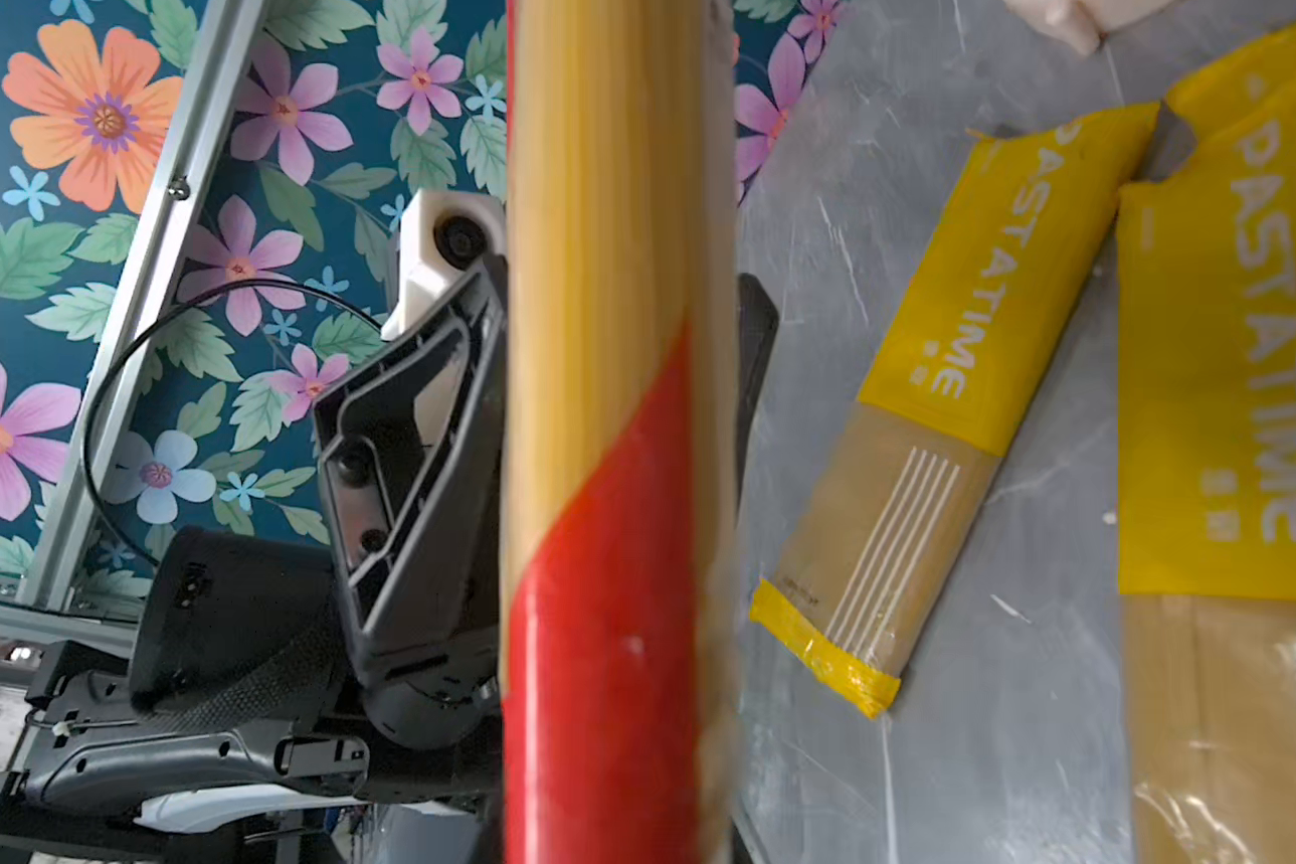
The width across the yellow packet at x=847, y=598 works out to 0.075 meters.
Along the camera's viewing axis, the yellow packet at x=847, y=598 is 0.326 meters out.
